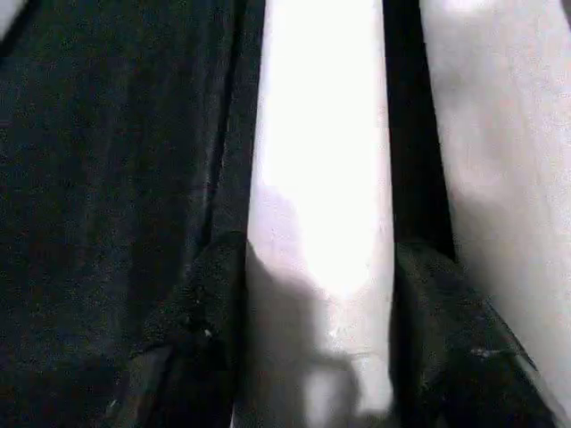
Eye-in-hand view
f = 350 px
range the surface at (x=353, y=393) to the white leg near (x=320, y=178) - 5.0 centimeters
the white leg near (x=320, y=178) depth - 8.8 centimeters
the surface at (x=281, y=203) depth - 8.9 centimeters
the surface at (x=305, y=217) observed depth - 8.6 centimeters
